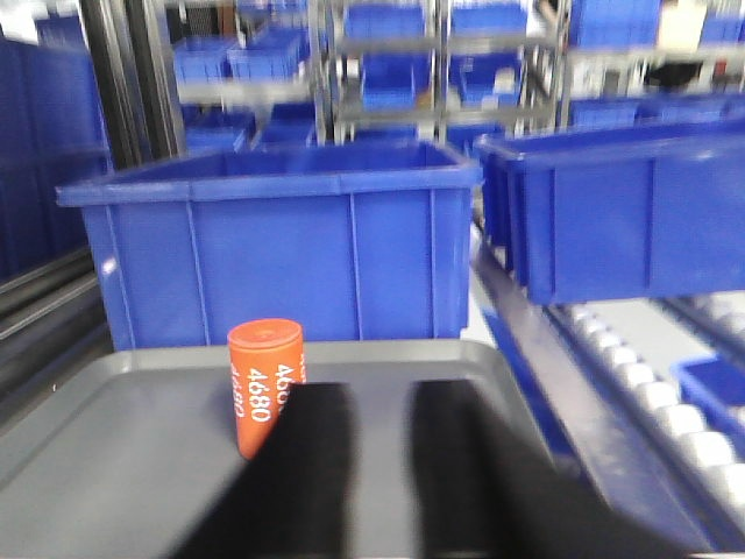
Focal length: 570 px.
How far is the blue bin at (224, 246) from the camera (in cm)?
49.6
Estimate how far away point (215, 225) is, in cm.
49.5
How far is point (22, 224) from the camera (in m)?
0.813
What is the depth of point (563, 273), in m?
0.646
